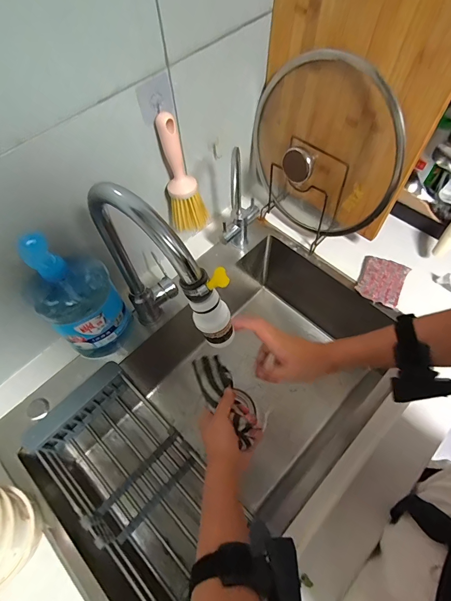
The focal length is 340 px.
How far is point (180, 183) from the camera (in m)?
0.542
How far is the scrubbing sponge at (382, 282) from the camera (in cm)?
67.4
